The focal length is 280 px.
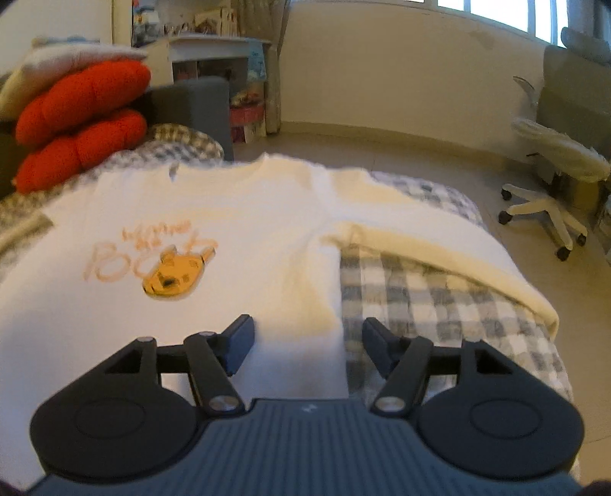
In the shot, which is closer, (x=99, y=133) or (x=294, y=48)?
(x=99, y=133)

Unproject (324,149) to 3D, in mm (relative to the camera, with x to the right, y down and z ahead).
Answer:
(111, -676, 1766)

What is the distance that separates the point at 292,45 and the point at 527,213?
191.4cm

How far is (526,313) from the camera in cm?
17.4

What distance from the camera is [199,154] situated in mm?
617

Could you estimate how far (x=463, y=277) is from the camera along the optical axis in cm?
20.2

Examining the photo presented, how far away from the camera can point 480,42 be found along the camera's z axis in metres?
1.285

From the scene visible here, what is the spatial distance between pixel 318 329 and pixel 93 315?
0.169 m

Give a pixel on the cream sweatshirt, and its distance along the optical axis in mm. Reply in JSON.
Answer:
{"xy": [214, 267], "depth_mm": 209}

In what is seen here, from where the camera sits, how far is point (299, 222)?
9.81 inches

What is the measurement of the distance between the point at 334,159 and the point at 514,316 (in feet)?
5.174

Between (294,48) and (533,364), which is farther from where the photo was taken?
(294,48)

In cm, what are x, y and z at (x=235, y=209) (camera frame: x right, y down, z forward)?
(-7.2, -4.4, 27.5)

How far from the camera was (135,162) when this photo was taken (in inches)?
18.63

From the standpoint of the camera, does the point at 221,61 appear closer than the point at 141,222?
No

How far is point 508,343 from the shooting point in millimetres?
149

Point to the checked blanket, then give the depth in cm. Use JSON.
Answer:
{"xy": [439, 305], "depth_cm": 18.1}

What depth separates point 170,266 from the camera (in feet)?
0.689

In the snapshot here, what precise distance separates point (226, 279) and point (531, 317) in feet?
0.800
